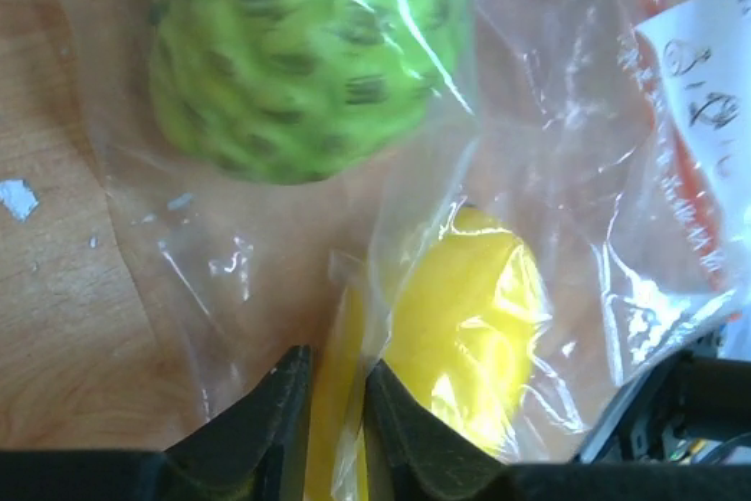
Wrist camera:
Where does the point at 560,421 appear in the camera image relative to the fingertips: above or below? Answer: below
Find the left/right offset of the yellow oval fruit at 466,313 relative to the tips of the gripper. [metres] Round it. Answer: right: 0.03
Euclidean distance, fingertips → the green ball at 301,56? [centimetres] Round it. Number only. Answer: 8
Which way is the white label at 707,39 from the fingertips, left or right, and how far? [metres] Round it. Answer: right: 0.12
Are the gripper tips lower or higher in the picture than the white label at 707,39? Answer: lower
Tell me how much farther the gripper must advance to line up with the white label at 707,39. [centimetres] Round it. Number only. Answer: 11
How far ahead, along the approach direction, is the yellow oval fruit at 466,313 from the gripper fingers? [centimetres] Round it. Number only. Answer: 1
